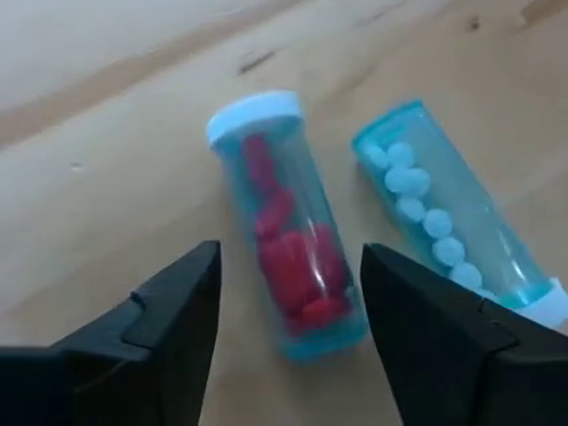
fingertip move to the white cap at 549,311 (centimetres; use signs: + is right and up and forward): (5.2, -0.1, -1.9)
